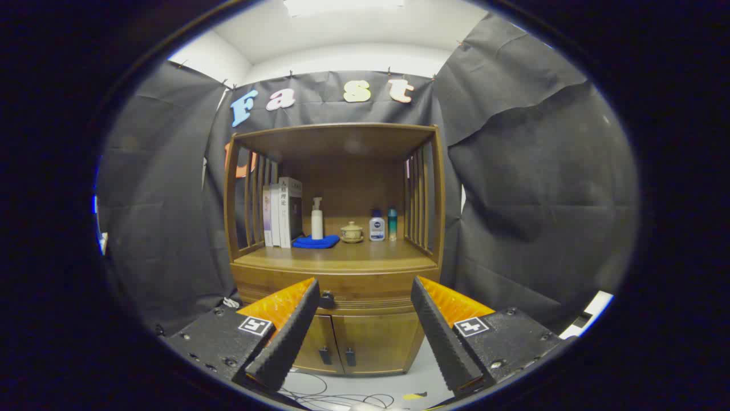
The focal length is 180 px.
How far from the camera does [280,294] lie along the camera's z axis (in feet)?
0.326

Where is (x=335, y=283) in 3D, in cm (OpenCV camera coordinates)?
(-8.1, 19.9, 38.5)

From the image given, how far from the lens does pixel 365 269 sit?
0.410 meters

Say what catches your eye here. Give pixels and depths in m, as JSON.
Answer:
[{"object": "blue cloth", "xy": [315, 242], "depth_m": 0.607}, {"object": "teal bottle", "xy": [392, 223], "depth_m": 0.738}, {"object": "white pump bottle", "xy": [317, 220], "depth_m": 0.689}, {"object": "small lidded pot", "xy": [351, 232], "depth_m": 0.695}, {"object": "closed drawer", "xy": [365, 297], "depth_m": 0.391}, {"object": "wooden cabinet", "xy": [336, 274], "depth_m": 0.385}]

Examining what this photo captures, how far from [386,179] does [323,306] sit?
597 millimetres

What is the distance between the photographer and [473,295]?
0.775 metres

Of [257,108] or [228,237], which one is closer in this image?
[228,237]

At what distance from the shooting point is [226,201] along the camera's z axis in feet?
1.261

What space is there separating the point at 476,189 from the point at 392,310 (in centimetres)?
76.8

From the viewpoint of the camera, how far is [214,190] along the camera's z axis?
0.889 metres

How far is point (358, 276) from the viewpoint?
38.8cm

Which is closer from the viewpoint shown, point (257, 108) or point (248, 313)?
point (248, 313)

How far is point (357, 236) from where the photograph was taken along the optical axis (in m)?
0.702

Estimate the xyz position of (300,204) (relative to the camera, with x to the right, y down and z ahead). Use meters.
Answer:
(-0.287, -0.018, 0.716)

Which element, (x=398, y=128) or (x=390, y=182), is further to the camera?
(x=390, y=182)

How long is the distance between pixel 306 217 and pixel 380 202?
317 millimetres

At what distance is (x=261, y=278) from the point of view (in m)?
0.374
